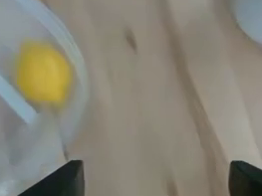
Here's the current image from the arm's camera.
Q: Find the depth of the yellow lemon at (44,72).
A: The depth is 244mm.
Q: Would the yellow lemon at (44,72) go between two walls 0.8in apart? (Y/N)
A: N
